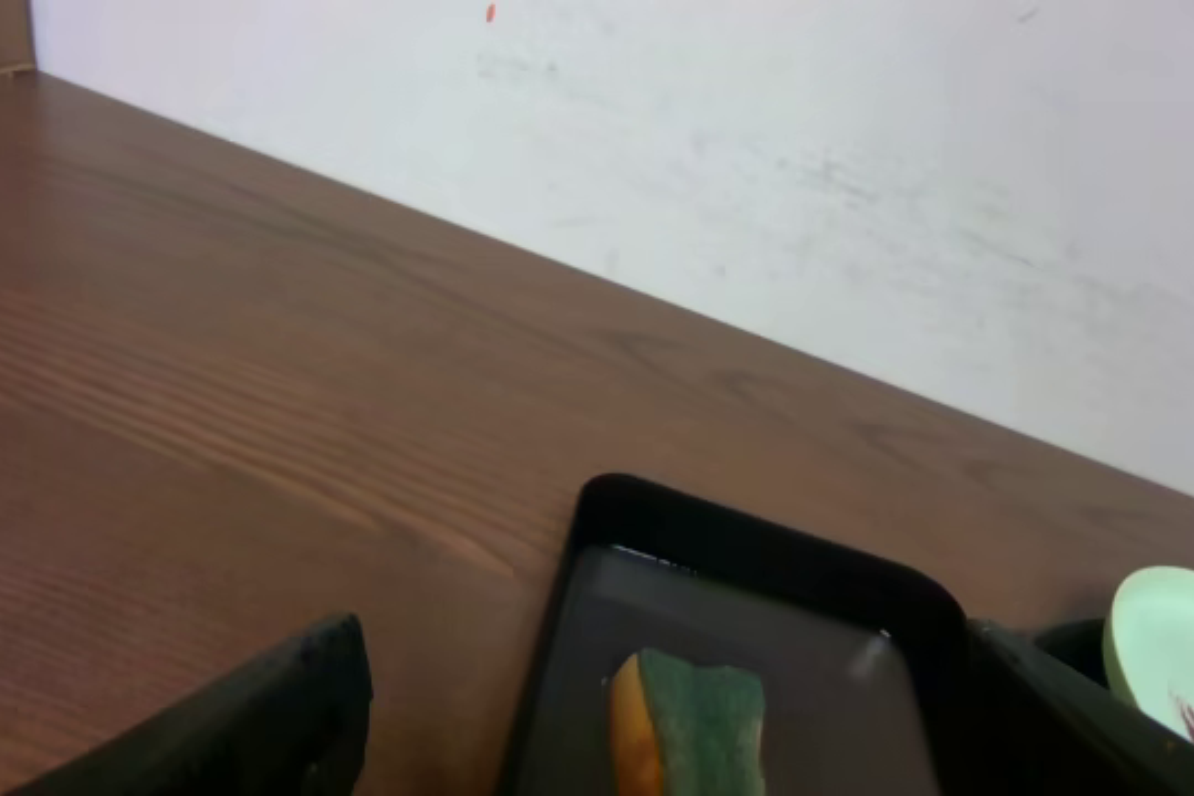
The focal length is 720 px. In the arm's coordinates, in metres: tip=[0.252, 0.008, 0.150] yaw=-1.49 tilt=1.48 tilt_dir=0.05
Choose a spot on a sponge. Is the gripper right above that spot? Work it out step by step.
Sponge: pixel (688, 719)
Where the gripper would land: below the picture
Gap right in the picture ≈ 0.057 m
Gap up in the picture ≈ 0.089 m
Picture right, in the arm's axes = (cos(yaw), sin(yaw)) = (cos(-1.49), sin(-1.49)) = (0.081, -0.997)
Picture up, in the arm's axes = (-sin(yaw), cos(yaw)) = (0.997, 0.081)
Move = gap right × picture right + gap up × picture up = 0.057 × (0.081, -0.997) + 0.089 × (0.997, 0.081) = (0.093, -0.050) m
Goal = tip + move = (0.252, 0.008) + (0.093, -0.050) = (0.345, -0.042) m
Length of the move = √(0.093² + (-0.050)²) = 0.106 m
Lined up (within 0.02 m)? 0.106 ≥ 0.02, so no
